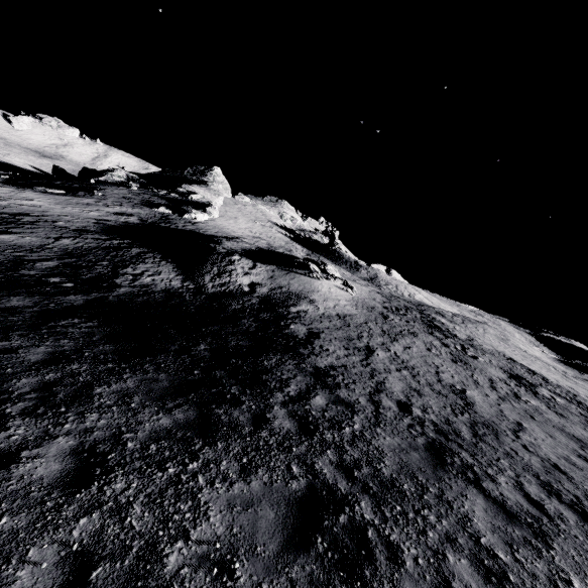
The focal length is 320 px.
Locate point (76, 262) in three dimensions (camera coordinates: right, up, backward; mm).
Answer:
(-11912, 1721, -17768)

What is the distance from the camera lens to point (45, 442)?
470cm

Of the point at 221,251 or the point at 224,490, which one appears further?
the point at 221,251

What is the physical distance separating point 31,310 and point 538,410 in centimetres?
1965

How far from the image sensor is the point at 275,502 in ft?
15.3

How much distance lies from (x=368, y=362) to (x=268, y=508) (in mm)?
9695

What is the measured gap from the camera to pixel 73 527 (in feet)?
11.6

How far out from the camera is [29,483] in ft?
12.9

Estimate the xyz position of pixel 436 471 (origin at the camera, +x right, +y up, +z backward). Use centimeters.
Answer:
(294, -366, -666)

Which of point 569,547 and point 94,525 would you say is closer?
point 94,525

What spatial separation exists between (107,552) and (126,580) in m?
0.39

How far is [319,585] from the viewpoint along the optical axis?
3618 millimetres

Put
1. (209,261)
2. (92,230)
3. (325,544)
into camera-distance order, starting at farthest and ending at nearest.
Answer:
(92,230), (209,261), (325,544)

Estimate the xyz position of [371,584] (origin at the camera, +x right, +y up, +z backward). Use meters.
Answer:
(0.91, -3.40, -3.79)

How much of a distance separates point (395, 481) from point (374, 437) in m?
1.53

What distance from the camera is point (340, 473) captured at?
18.9 ft

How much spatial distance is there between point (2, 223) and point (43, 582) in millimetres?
25802

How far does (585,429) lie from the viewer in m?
13.2

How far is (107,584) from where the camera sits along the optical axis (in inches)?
121

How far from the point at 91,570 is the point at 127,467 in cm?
153

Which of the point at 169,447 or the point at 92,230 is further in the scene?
the point at 92,230

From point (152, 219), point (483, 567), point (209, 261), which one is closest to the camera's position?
point (483, 567)

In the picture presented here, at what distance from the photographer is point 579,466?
9135mm
